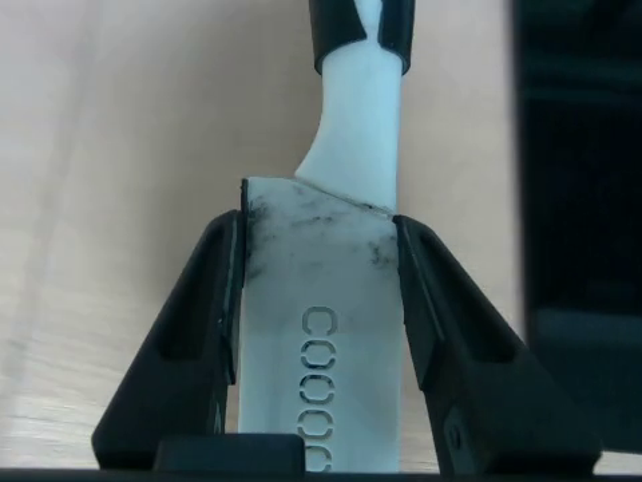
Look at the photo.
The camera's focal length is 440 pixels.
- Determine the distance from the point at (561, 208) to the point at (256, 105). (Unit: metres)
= 0.148
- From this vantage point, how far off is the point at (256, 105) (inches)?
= 8.2
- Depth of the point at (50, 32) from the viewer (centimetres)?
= 20.6
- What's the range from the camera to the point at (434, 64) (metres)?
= 0.221
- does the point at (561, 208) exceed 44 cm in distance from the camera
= no
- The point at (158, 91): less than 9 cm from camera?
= no
